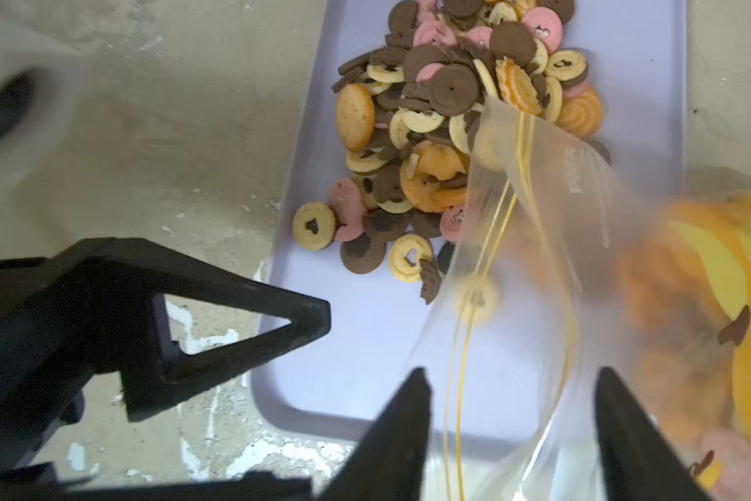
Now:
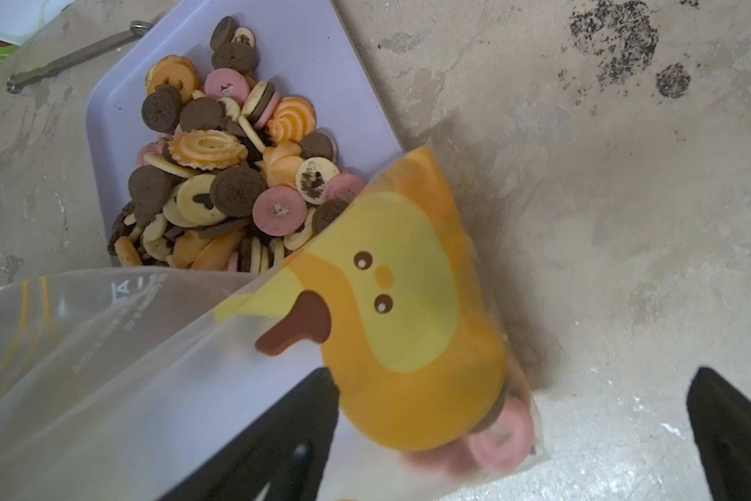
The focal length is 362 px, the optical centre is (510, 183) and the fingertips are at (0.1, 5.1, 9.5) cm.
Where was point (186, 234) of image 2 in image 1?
[441, 148]
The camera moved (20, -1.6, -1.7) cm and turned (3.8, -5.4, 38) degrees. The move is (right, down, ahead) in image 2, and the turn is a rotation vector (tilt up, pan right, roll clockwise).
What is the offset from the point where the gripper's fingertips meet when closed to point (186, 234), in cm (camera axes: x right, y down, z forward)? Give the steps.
In image 1: (441, 148)
Lens distortion: small
Corrected for the turn = (441, 148) rotated by (-3.8, 5.4, -38) degrees = (474, 209)
Disparity in x = 474 - 186 = 288 px
Pixels from centre = 474 - 510 = -36 px
Depth = (focal length * move right - pixels from centre * move ahead) / disparity = (362 * 20 - (-36) * (-1.7)) / 288 = (7240 - 61.2) / 288 = 7178.8 / 288 = 24.9 cm
Right of the camera ≈ -22.4 cm
Down from the camera ≈ 3.3 cm
From the fingertips = (right, down, depth) - fingertips = (-22.4, 3.3, 24.9) - (0.1, 5.1, 9.5) = (-22.5, -1.8, 15.4) cm
Between the fingers? no
